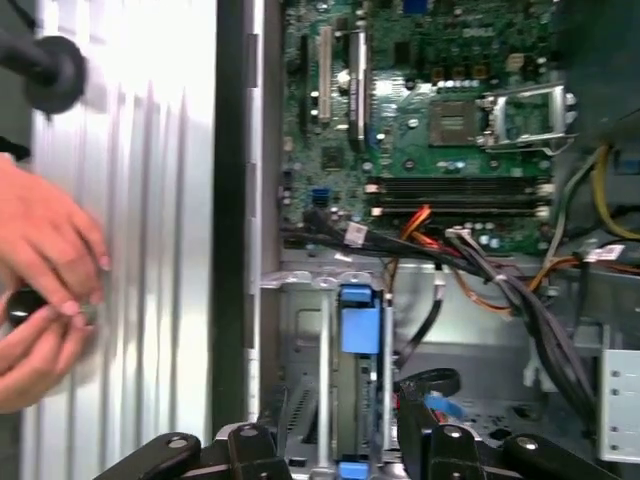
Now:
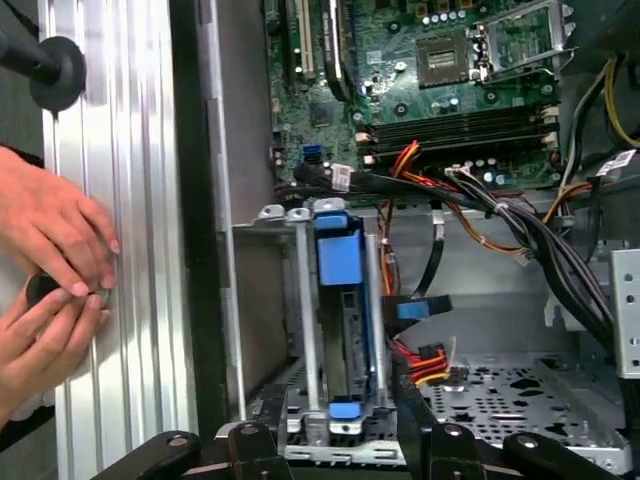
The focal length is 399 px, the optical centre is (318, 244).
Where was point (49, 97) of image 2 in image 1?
[44, 98]
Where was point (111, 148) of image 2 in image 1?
[108, 159]
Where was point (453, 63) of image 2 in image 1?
[462, 128]
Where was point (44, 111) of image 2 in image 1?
[36, 111]
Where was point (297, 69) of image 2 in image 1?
[313, 112]
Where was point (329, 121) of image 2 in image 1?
[339, 166]
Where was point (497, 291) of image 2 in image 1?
[480, 342]
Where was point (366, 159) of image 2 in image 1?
[374, 211]
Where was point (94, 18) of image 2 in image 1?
[99, 21]
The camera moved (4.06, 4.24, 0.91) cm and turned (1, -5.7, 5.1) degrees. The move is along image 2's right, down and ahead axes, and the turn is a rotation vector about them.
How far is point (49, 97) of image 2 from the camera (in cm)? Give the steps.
Match in image 1: (44, 98)
Lens distortion: small
Corrected for the turn = (44, 98) rotated by (-1, 5.7, -5.1) degrees = (90, 136)
Disparity in x = 90 - 49 = 41 px
Pixels from centre = 90 - 318 = -228 px
Depth = (focal length * move right - pixels from centre * move ahead) / disparity = (399 * 4.06 - (-228) * 0.91) / 41 = (1619.94 - (-207.48)) / 41 = 1827.42 / 41 = 44.6 cm
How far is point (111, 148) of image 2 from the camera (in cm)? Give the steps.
Match in image 1: (108, 159)
Lens distortion: small
Corrected for the turn = (108, 159) rotated by (-1, 5.7, -5.1) degrees = (151, 186)
Disparity in x = 151 - 111 = 40 px
Pixels from centre = 151 - 318 = -167 px
Depth = (focal length * move right - pixels from centre * move ahead) / disparity = (399 * 4.06 - (-167) * 0.91) / 40 = (1619.94 - (-151.97)) / 40 = 1771.91 / 40 = 44.3 cm
